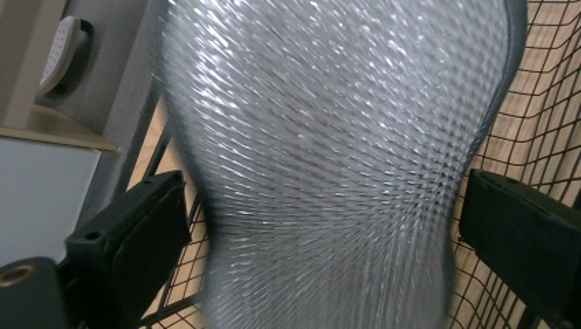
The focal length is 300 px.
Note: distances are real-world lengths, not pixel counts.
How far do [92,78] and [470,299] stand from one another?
1.546m

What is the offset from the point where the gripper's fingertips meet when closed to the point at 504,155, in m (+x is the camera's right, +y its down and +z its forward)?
(0.112, -0.013, 0.055)

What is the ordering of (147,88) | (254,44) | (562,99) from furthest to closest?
(147,88), (562,99), (254,44)

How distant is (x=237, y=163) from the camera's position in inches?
3.06

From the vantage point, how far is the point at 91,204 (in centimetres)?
117.7

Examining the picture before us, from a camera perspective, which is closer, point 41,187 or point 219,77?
point 219,77

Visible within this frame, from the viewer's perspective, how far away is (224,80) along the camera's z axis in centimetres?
7.6

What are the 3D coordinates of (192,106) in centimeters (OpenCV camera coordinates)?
(-2.6, -1.5, 7.8)

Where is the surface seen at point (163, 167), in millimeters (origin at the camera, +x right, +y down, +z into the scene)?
(-126, 3, 294)

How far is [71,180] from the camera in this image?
1090 mm

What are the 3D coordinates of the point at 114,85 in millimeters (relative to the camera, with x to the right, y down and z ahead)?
(-727, -326, 1219)

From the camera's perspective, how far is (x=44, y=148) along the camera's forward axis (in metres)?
0.979

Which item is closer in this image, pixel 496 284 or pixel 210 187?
pixel 210 187

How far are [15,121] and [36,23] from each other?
30.3 cm

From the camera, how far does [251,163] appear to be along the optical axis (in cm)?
7.8

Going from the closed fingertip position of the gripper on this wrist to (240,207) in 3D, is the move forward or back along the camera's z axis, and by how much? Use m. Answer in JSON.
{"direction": "back", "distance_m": 0.034}

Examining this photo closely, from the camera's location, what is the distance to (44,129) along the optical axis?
1.046m

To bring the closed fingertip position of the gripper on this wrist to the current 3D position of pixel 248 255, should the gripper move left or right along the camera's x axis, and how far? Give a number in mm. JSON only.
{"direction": "left", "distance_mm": 21}

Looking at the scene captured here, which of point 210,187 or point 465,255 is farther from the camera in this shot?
point 465,255

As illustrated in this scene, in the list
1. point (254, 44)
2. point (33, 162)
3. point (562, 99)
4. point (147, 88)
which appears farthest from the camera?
point (147, 88)

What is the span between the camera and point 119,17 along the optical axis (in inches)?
48.80

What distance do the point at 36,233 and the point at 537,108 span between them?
4.609 feet

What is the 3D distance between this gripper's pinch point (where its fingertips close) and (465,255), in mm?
117

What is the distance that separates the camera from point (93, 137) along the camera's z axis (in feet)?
3.877

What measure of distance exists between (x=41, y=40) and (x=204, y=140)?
1.166 metres

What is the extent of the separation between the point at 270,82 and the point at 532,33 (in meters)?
0.177

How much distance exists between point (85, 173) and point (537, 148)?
4.355 ft
